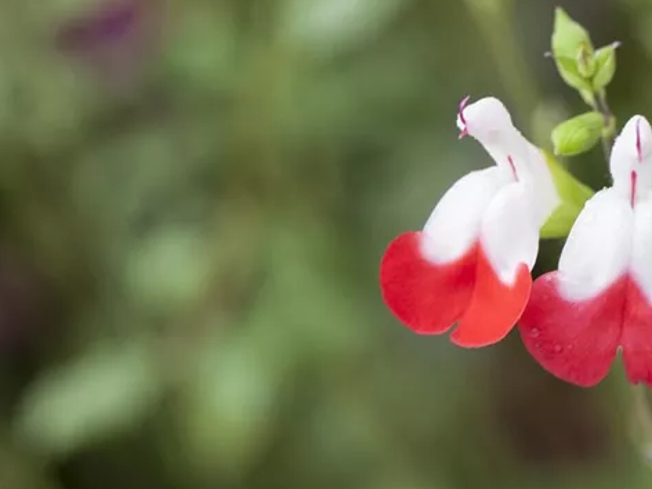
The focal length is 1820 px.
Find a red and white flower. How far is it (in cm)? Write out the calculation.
Location: (625, 285)
Opposite edges: (594, 384), (644, 119)
Apparent size = √((644 − 594)² + (384 − 119)²) = 270 px
Physical size ≈ 2.8 cm
Distance from the camera = focal length × physical size ÷ apparent size = 1820 × 2.8 ÷ 270 = 18.9 cm
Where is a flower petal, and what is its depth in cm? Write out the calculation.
Location: (583, 294)
Opposite edges: (560, 377), (615, 188)
Apparent size = √((615 − 560)² + (377 − 188)²) = 197 px
Physical size ≈ 2.1 cm
Distance from the camera = focal length × physical size ÷ apparent size = 1820 × 2.1 ÷ 197 = 19.4 cm
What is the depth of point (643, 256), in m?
0.192
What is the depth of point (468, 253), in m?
0.201
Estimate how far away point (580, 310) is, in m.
0.190
